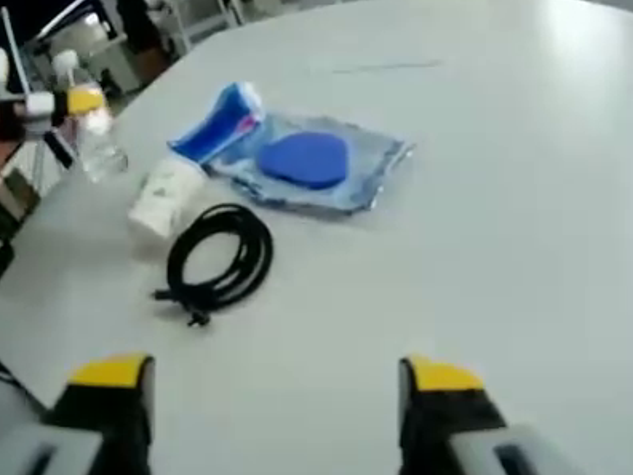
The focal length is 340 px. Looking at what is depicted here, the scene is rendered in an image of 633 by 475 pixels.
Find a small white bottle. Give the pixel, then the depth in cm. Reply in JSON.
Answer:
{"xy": [167, 194], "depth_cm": 29.8}

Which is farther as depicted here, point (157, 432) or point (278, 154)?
point (278, 154)

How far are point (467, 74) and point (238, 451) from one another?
509mm

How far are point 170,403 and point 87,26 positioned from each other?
6097 millimetres

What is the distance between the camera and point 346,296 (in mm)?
239

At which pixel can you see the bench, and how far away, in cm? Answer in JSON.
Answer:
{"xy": [544, 194], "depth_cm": 24.7}

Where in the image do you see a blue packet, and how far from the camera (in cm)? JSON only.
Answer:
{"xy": [304, 160], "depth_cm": 33.8}

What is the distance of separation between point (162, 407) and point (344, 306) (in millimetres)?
155

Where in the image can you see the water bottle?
(95, 138)

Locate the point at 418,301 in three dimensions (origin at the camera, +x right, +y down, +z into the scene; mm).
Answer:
(71, 44, 222)

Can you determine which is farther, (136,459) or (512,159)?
(512,159)

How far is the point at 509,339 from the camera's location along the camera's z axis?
0.185m

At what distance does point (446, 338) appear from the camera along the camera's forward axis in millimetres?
199

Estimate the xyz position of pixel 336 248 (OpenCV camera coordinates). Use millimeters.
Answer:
(16, 9, 270)

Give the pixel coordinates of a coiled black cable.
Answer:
[216, 256]

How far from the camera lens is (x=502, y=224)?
0.242 meters

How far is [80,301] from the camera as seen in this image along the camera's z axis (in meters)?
0.297

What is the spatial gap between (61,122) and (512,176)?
462mm

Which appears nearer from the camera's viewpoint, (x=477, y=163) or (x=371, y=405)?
(x=371, y=405)

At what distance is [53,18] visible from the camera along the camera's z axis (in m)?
3.329

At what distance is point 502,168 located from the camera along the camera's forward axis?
0.279 meters

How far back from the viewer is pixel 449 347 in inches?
7.67
